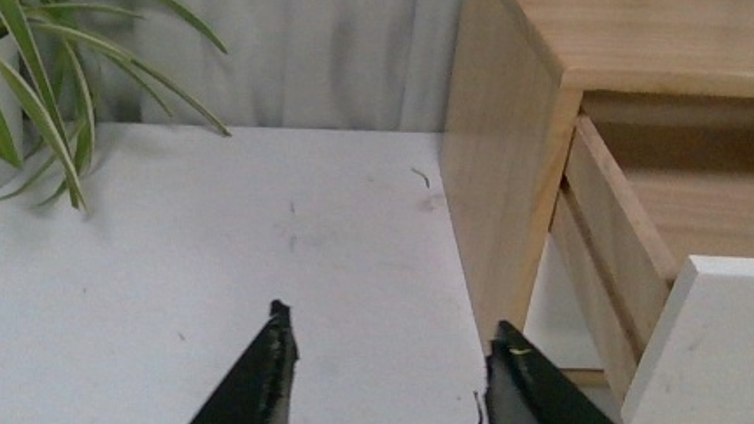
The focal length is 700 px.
Q1. The drawer at column 714, row 238: how far in front of the fingers, along the direction the hand points?
A. 8.4 inches B. 5.0 inches C. 3.0 inches D. 14.1 inches
A1. A. 8.4 inches

Q2. Which way is the drawer at column 714, row 238 from the fingertips, left or right, and how far?
A. 7.7 inches to the left B. 7.7 inches to the right
A2. B. 7.7 inches to the right

